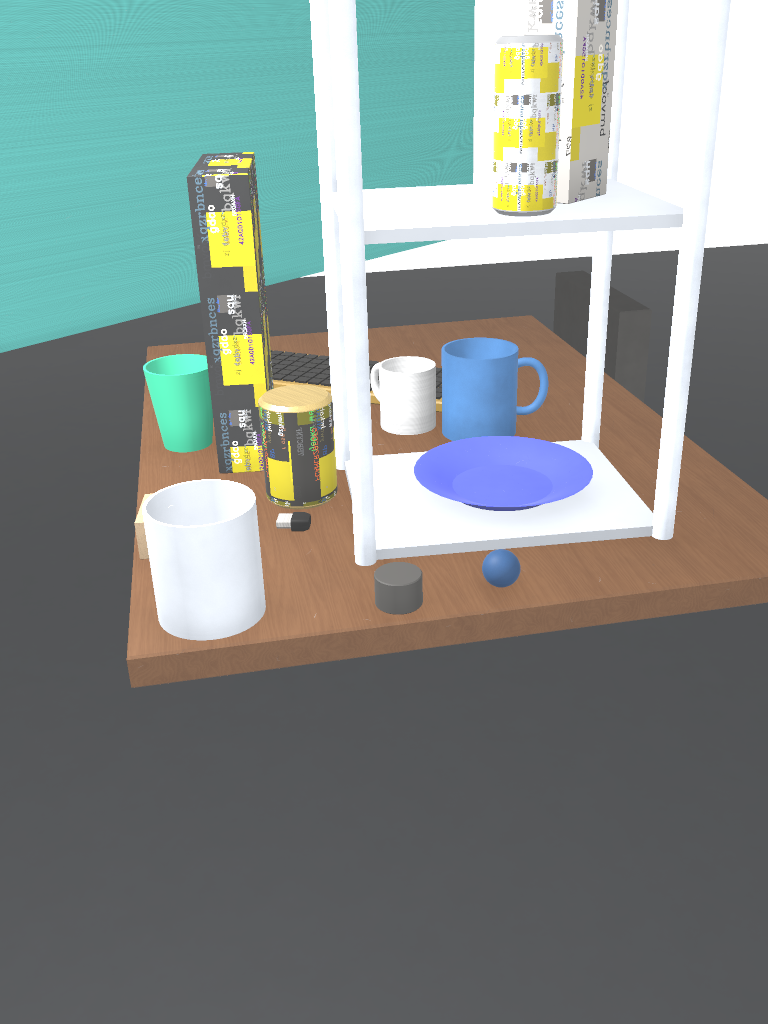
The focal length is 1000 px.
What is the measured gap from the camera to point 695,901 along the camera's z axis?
1536mm

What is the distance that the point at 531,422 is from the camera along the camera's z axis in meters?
1.216

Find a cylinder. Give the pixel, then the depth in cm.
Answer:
(398, 588), 81.7 cm

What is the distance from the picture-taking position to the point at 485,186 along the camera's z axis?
979 millimetres

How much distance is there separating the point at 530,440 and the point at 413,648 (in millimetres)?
341

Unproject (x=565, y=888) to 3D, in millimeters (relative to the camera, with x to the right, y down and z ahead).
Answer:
(284, 588, 1567)

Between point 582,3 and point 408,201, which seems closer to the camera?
point 582,3

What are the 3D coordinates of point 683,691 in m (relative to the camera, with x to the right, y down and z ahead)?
(0.602, 0.361, 2.014)

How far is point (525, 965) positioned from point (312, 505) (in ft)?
2.732

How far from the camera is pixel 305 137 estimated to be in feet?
17.080

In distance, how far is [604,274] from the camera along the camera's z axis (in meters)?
1.044

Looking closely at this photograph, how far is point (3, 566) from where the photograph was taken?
2.574 meters

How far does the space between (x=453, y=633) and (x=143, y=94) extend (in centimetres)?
428.0

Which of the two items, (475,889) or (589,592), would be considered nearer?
(589,592)

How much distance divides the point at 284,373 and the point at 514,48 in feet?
2.166

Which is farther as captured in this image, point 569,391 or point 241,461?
point 569,391

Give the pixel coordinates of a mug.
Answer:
(484,388)

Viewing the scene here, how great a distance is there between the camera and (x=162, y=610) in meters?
0.809

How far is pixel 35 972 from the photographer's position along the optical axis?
4.774ft
